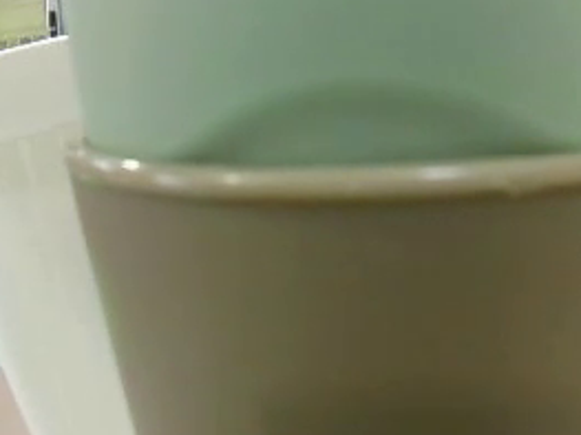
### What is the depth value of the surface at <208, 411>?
72 mm

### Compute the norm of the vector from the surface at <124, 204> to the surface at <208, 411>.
21 mm

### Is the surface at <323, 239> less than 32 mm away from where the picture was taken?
No

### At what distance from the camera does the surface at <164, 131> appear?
66 mm

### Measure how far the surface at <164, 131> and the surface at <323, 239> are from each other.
17 mm

